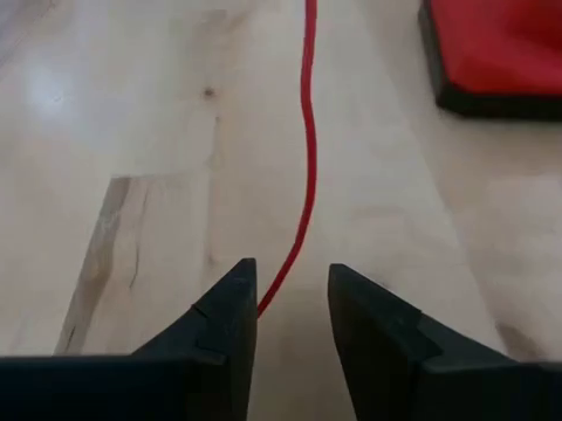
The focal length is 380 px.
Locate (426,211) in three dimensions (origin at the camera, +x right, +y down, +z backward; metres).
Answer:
(0.053, 0.000, -0.140)

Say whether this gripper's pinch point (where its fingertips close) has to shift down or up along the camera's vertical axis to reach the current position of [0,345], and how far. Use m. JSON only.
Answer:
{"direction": "down", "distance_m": 0.024}

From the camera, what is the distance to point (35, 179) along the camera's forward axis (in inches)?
6.33

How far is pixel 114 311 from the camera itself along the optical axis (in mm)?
120

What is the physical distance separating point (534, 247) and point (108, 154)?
171mm

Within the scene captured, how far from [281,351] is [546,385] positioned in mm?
80

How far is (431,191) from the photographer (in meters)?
0.146

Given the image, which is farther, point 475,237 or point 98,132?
point 98,132

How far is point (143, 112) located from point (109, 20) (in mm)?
123

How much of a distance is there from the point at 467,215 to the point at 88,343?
0.134 metres

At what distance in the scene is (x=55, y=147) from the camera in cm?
17.4

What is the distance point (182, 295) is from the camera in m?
0.122

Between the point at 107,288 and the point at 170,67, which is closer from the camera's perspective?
the point at 107,288

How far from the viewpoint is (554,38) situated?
5.92 inches

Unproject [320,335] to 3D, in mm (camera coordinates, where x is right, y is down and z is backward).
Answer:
(11, 37, -113)

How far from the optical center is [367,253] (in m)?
0.130

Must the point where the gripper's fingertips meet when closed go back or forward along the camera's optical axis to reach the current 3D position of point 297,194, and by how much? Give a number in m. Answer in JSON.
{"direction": "forward", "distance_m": 0.039}

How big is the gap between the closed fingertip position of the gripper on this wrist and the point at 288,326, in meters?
0.017

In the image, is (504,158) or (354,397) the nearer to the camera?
(354,397)

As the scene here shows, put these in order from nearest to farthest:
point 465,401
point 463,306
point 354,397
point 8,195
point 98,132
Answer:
point 465,401 < point 354,397 < point 463,306 < point 8,195 < point 98,132

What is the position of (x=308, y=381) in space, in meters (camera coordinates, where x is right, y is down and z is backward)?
(0.007, 0.047, -0.104)

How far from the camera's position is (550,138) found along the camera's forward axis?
162mm

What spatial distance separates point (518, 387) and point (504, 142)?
5.72 inches

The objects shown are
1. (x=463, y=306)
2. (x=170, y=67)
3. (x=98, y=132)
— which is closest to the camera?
(x=463, y=306)

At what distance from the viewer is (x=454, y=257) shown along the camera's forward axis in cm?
12.8

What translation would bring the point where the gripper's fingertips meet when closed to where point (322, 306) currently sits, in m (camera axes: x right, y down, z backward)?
(0.009, 0.011, -0.009)
